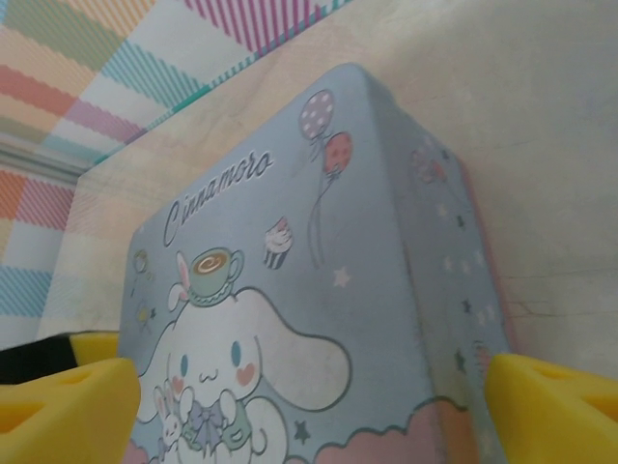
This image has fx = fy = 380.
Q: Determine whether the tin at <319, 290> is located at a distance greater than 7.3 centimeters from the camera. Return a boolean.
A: true
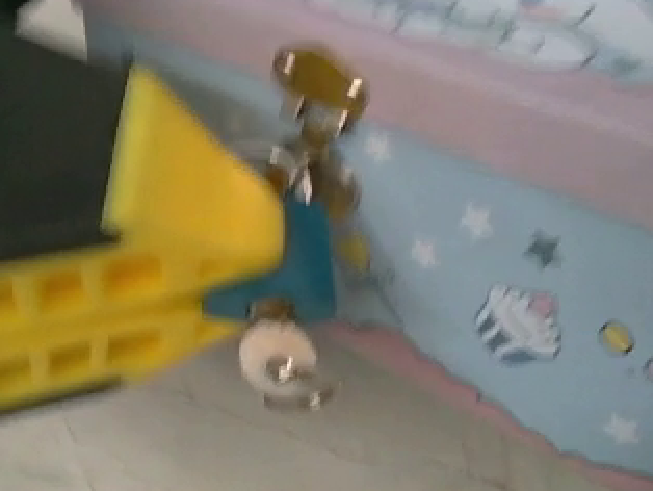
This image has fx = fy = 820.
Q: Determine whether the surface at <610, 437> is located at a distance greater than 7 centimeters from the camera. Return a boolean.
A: true
